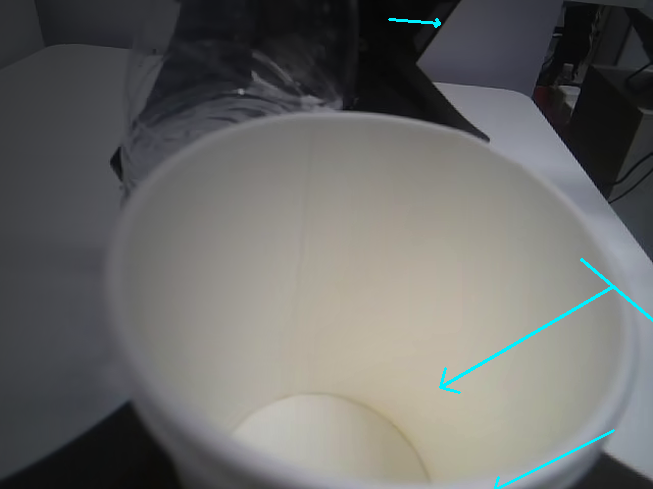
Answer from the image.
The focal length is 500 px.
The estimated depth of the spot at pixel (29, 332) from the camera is 24.6 cm.
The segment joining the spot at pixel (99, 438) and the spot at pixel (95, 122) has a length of 43.3 cm.
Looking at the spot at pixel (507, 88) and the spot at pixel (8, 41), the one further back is the spot at pixel (507, 88).
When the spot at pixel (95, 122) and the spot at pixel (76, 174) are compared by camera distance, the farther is the spot at pixel (95, 122).
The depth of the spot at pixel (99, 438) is 7.7 cm.
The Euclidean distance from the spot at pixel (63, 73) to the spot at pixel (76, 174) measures 23.8 cm.
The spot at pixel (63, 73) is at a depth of 54.9 cm.
